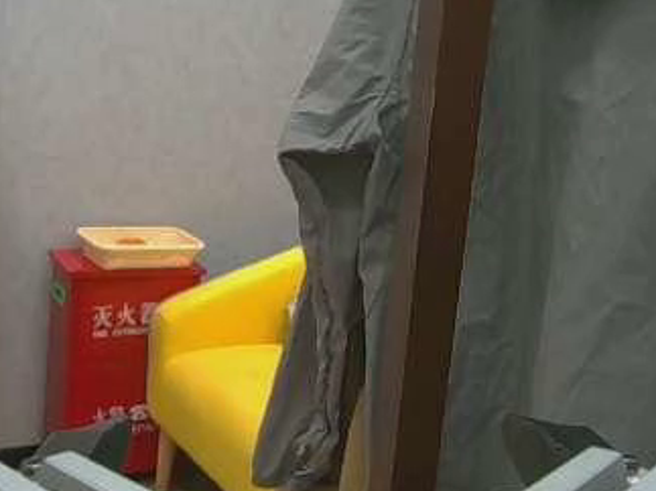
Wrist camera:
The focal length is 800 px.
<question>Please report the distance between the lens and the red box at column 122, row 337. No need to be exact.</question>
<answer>Its depth is about 179 centimeters.</answer>
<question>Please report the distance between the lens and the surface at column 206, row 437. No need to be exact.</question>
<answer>Its depth is about 153 centimeters.</answer>
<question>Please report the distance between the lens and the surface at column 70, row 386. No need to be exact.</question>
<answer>Its depth is about 175 centimeters.</answer>
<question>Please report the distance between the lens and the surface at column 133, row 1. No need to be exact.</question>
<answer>Its depth is about 190 centimeters.</answer>
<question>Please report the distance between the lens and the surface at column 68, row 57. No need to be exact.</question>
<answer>Its depth is about 184 centimeters.</answer>
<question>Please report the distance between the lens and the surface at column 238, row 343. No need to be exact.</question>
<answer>Its depth is about 178 centimeters.</answer>
